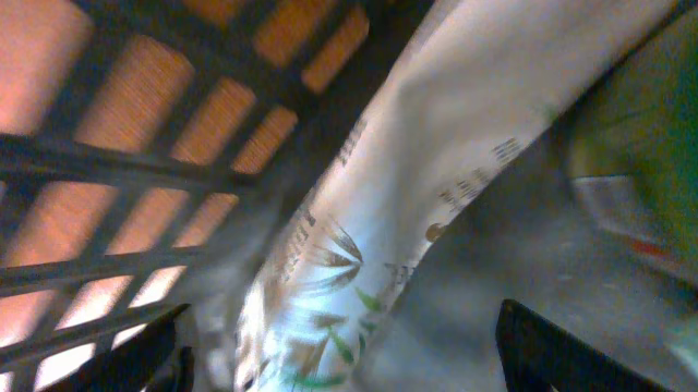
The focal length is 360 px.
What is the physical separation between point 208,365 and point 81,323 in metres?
0.058

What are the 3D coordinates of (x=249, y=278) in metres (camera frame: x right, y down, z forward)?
(-0.041, 0.034, 0.146)

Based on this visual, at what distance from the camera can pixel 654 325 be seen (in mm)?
106

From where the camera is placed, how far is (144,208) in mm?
96

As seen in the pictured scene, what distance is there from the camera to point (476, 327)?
121mm

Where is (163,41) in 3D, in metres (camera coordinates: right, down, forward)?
(-0.037, -0.030, 0.069)

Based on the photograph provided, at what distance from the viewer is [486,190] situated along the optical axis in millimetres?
118

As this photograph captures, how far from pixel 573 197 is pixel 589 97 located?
31mm

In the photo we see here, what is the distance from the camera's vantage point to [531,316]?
0.086m

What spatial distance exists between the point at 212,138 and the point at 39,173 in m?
0.038

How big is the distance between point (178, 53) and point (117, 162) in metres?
0.029

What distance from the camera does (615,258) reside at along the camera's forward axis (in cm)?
10.8

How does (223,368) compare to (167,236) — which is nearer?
(167,236)

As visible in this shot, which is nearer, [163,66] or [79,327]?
[163,66]

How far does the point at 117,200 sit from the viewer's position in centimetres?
8.8

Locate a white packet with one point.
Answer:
[437,163]

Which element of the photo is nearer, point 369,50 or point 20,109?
point 20,109

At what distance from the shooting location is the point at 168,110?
0.264 feet
